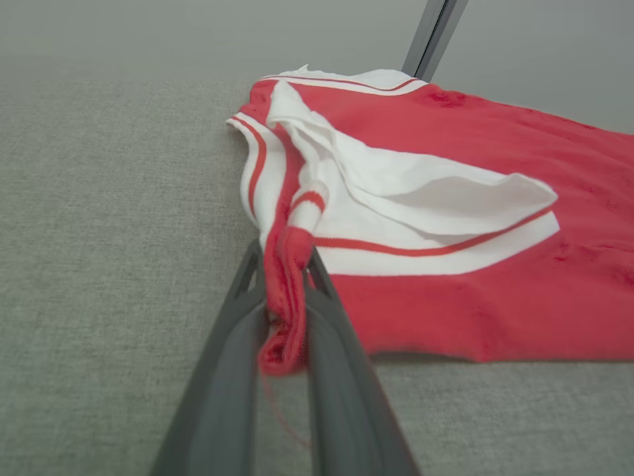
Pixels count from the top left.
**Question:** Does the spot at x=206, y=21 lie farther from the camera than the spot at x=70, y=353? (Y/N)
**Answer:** Y.

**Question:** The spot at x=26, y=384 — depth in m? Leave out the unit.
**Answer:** 0.100

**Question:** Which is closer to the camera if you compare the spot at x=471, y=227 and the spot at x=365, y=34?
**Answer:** spot at x=471, y=227

